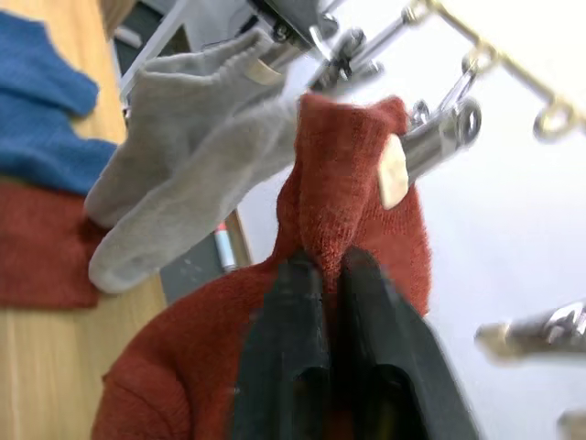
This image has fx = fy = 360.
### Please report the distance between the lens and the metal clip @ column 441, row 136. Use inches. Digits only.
4.5

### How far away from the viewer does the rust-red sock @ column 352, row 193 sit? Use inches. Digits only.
3.3

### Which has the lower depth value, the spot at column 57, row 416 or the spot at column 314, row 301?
spot at column 314, row 301

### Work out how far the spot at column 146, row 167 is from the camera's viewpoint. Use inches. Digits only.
8.6

